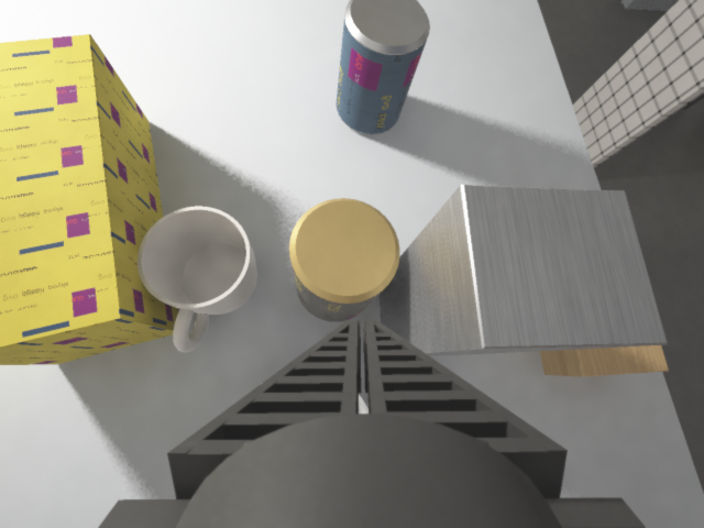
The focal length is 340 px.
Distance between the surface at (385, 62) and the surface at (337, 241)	172 mm
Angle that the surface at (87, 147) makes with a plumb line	90°
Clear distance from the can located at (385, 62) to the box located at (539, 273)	167 mm
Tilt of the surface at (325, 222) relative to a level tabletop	0°
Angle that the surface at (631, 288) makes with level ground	0°
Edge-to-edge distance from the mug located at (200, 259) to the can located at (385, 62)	173 mm
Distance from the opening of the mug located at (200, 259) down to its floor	67 mm
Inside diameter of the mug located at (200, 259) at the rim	73 mm
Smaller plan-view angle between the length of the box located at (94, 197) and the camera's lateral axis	74°
